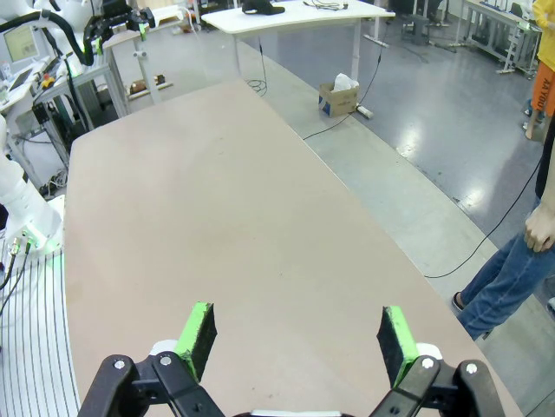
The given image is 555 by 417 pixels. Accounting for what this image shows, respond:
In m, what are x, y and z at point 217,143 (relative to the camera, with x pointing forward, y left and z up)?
(0.748, 0.150, 0.198)

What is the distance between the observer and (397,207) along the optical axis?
178.8 cm

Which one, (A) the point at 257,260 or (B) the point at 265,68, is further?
(B) the point at 265,68

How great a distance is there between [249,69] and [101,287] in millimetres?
3200

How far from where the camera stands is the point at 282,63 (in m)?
3.229

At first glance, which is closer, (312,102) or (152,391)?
(152,391)

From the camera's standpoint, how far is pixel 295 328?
0.445m

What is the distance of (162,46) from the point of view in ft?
13.943

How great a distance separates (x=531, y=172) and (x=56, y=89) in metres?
3.687

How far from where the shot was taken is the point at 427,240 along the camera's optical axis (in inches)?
63.93

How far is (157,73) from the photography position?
344.4 centimetres

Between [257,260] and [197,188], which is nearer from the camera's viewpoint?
[257,260]

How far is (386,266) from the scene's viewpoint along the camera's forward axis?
50.0 centimetres

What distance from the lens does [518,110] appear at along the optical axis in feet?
8.409

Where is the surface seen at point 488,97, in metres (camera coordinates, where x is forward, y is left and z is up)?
(2.714, -2.367, 1.401)

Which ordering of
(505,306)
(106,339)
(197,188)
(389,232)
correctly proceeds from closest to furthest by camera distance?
1. (106,339)
2. (197,188)
3. (505,306)
4. (389,232)

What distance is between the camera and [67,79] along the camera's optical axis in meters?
1.640

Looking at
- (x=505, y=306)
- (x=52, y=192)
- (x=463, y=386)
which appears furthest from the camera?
(x=52, y=192)

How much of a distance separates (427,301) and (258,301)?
27.4 centimetres

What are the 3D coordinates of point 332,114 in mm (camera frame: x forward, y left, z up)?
(2365, -445, 874)

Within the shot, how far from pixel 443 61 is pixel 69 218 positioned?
437.3cm

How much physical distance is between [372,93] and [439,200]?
1405 millimetres

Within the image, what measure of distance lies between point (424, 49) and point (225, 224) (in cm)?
444.0
